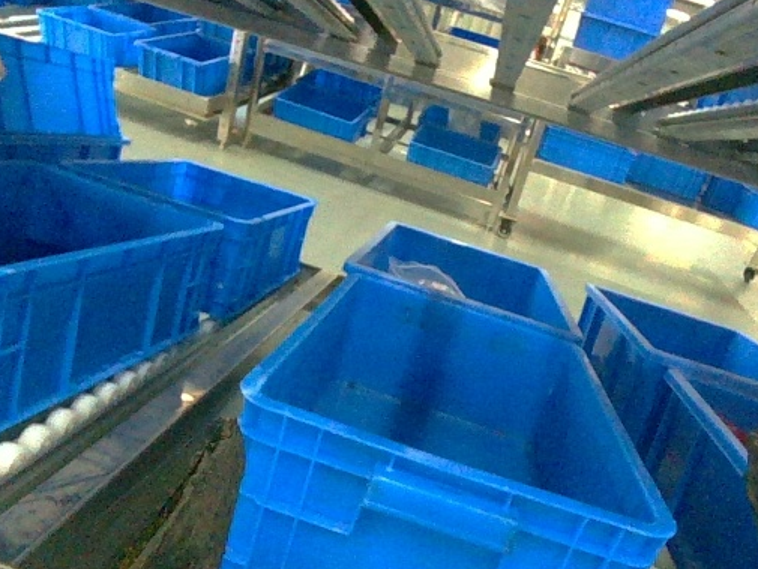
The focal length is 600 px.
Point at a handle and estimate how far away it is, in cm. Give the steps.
Location: (451, 511)
Opposite edges: (371, 481), (514, 530)
Span in the image = √((514 - 371)² + (530 - 481)²) = 151 px
True span ≈ 9.9 cm
Distance from the camera = focal length × true span / span in the image = 600 × 9.9 / 151 = 39.3 cm
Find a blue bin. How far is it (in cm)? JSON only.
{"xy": [263, 218], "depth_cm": 92.8}
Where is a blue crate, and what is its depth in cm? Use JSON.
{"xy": [424, 491], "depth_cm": 38.7}
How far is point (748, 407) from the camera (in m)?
0.80
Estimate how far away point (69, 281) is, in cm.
55.8
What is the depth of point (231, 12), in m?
1.12
